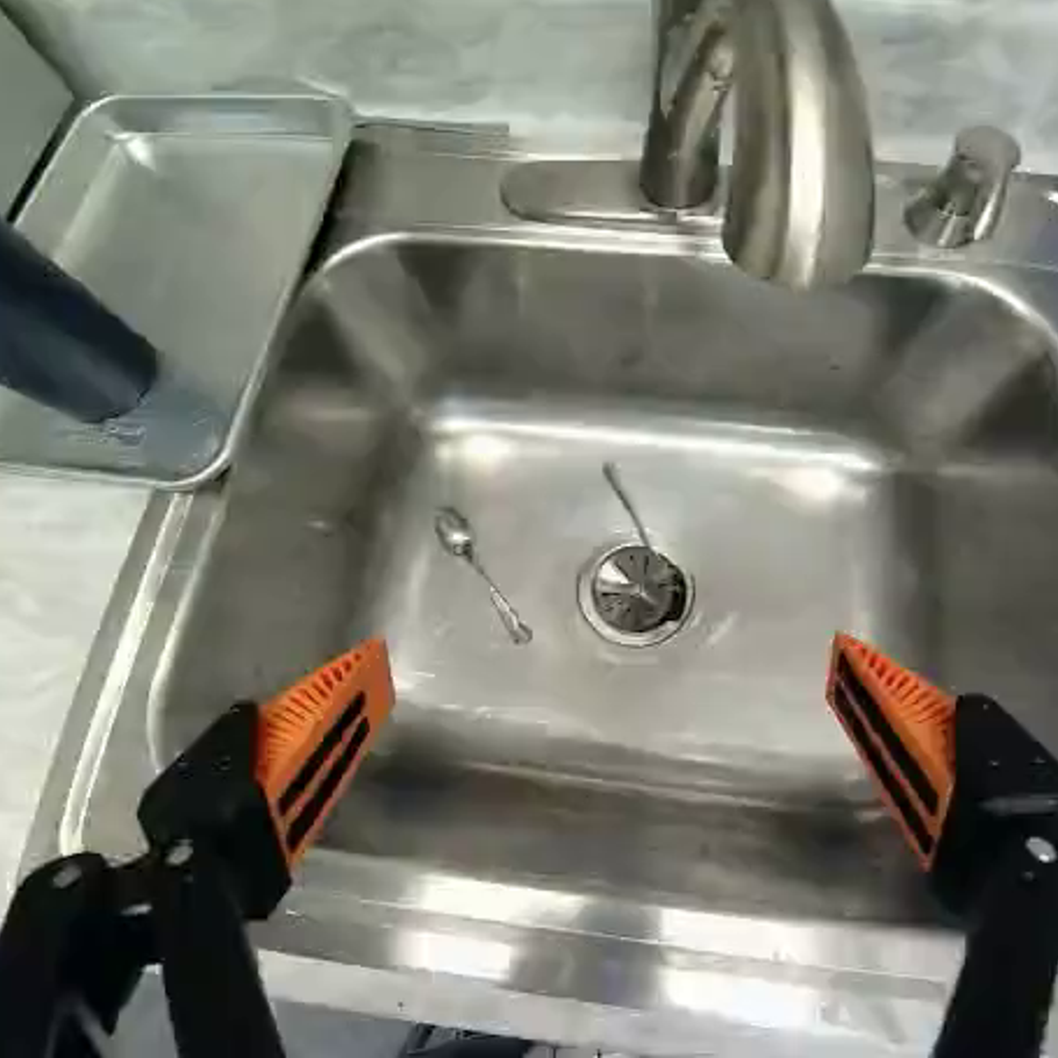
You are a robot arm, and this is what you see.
Query: Find the real distance, not the image one, between the metal tray located at <198, 184> and the steel sink located at <770, 501>.
Result: about 55.7 cm
Query: How much is the width of the faucet handle located at <968, 184>?
Result: about 4.6 cm
Query: distance camera the metal tray located at <198, 184>
Result: about 43.2 cm
Query: Farther one, the faucet handle located at <968, 184> or the steel sink located at <770, 501>?
Result: the steel sink
Query: Quick one: depth of the spoon located at <461, 538>?
Result: about 54.7 cm
